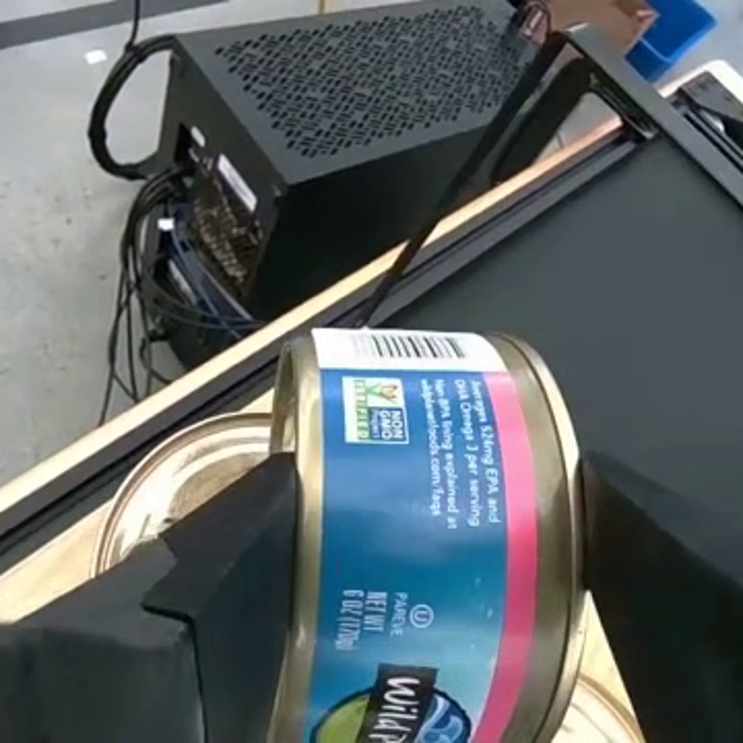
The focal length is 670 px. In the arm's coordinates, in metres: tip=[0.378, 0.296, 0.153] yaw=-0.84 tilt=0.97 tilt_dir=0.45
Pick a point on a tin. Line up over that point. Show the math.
Tin: at (428, 525)
Spot straight below the gripper: (437, 493)
Error right in the image ≈ -0.007 m
Error up in the image ≈ -0.010 m
Image right, in the arm's axes = (cos(yaw), sin(yaw)) = (cos(-0.84), sin(-0.84)) = (0.667, -0.745)
Image up, in the arm's axes = (-sin(yaw), cos(yaw)) = (0.745, 0.667)
Move = error right · image right + error up · image up = -0.007 · (0.667, -0.745) + (-0.010) · (0.745, 0.667) = (-0.012, -0.001) m
Goal = tip + move = (0.378, 0.296) + (-0.012, -0.001) = (0.366, 0.295) m
Length of the move = √((-0.012)² + (-0.001)²) = 0.012 m
Lined up already (within 0.02 m)? 0.012 < 0.02, so yes
